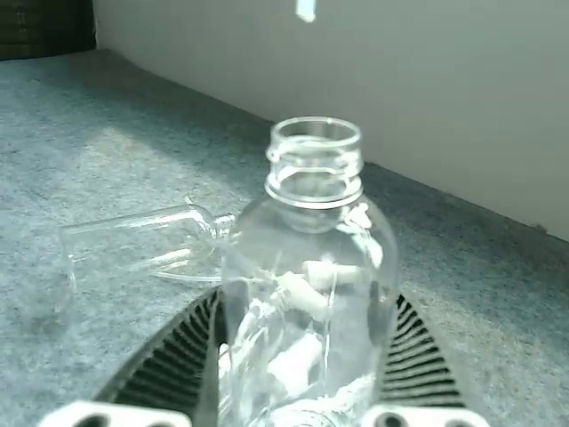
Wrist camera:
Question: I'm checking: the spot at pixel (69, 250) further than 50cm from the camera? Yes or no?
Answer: No.

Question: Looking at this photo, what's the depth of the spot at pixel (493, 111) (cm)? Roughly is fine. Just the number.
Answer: 39

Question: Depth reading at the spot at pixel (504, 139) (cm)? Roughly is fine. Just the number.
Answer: 39

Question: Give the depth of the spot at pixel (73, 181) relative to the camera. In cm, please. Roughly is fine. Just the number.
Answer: 35

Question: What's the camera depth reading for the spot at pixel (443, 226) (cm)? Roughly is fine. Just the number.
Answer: 38

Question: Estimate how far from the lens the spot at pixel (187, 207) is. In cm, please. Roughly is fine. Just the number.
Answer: 34

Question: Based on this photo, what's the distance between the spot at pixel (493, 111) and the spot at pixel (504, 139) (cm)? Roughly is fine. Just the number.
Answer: 3

